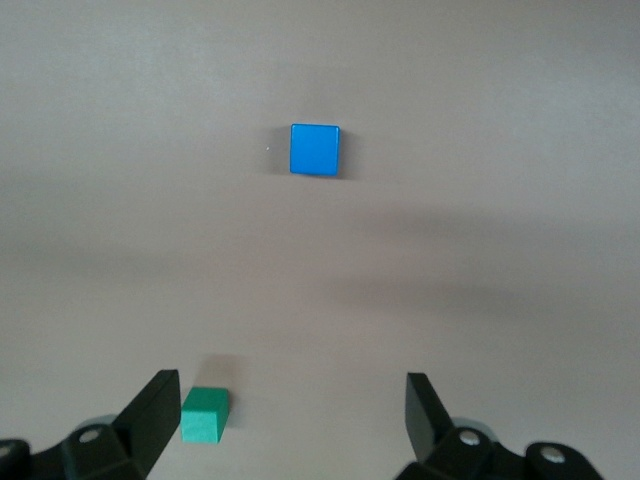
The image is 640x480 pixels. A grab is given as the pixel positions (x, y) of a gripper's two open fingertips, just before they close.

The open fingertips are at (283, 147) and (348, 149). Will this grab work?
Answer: Yes

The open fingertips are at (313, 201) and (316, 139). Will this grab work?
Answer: No

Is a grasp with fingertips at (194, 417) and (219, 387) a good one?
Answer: No

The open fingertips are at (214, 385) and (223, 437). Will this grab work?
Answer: Yes

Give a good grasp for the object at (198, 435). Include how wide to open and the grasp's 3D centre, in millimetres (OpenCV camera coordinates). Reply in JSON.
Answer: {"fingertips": [[183, 410], [232, 413]], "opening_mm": 67, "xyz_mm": [-154, 229, 518]}

